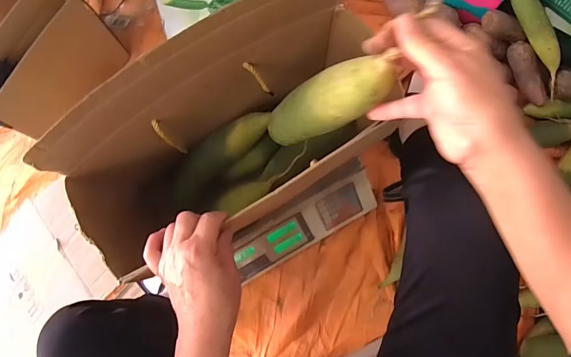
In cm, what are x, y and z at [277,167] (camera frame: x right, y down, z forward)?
(-1.3, -1.6, 60.7)

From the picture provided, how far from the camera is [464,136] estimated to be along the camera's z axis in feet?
0.798

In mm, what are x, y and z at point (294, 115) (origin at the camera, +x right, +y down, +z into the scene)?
(8, -63, 403)

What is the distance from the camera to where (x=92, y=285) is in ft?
2.465

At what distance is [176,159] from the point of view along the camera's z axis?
55.2cm

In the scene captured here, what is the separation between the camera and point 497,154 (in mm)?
231

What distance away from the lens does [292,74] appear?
1.681ft

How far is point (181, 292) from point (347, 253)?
44.5cm

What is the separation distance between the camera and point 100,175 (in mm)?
451

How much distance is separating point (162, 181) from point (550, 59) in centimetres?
75.2

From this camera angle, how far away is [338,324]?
2.357 ft

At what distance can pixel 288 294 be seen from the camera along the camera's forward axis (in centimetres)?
73.2

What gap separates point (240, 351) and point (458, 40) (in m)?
0.667

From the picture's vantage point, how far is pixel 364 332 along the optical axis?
0.707 metres

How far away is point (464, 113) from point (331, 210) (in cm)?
49.1

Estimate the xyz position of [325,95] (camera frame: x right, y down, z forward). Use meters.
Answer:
(0.033, -0.073, 0.348)
